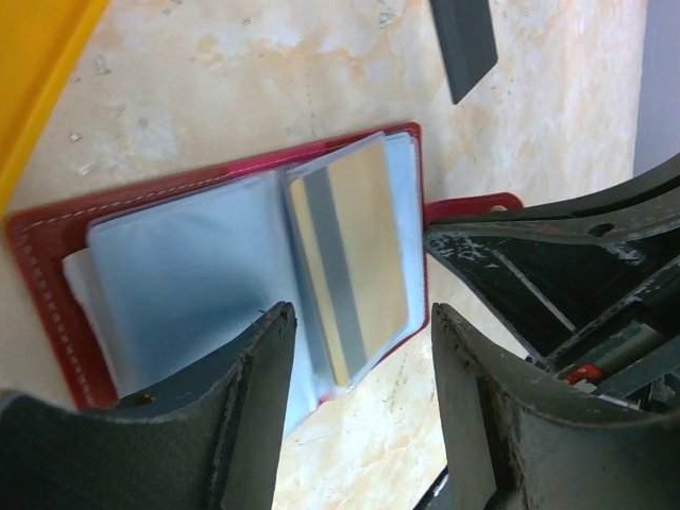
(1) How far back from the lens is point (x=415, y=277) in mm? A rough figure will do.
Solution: 222
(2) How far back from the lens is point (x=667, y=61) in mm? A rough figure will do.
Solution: 529
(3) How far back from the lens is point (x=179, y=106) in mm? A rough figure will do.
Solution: 132
